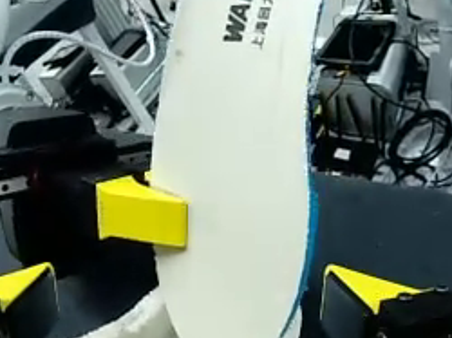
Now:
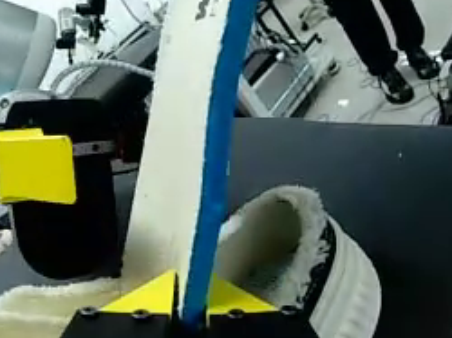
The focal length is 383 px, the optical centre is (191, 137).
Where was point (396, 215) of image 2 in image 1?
hidden
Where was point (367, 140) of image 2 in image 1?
hidden
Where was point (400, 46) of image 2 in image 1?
hidden
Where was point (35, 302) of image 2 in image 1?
out of view
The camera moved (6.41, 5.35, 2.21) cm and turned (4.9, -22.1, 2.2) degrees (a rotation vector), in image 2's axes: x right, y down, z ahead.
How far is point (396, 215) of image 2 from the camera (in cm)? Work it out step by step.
Match in image 1: hidden, so can't triangulate
Depth by eye ≈ 16.3 cm
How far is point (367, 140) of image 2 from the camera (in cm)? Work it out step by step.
Match in image 1: hidden, so can't triangulate
Depth by eye ≈ 22.0 cm
